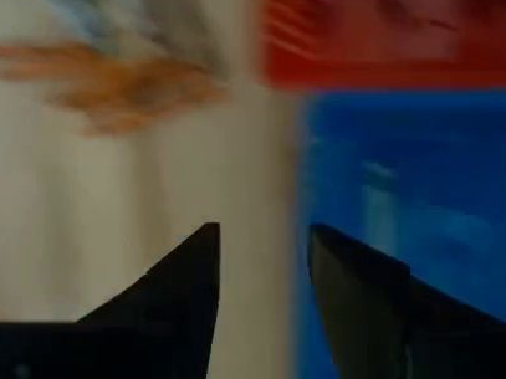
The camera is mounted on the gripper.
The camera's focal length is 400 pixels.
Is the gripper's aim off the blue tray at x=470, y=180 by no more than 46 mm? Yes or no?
No
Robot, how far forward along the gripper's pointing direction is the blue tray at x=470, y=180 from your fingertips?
0.073 m
